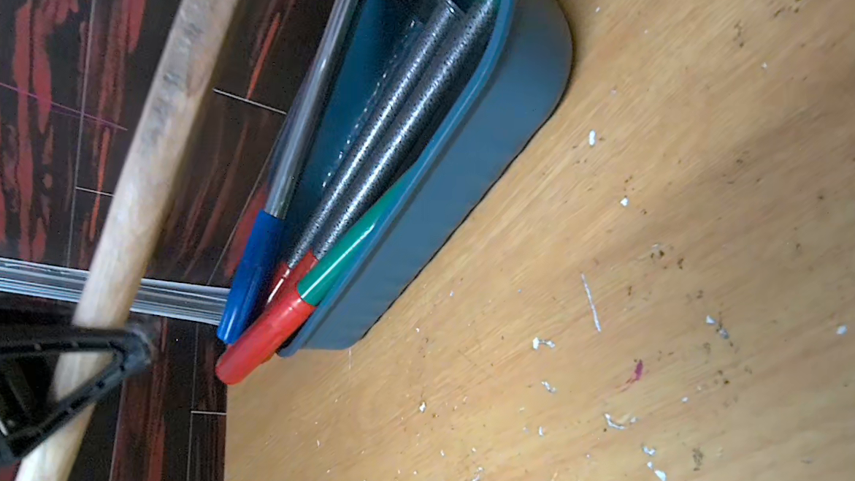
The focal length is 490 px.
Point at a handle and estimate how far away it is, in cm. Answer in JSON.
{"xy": [261, 251], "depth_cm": 41.3}
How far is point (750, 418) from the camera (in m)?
0.189
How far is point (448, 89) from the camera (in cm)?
33.7
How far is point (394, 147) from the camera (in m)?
0.358
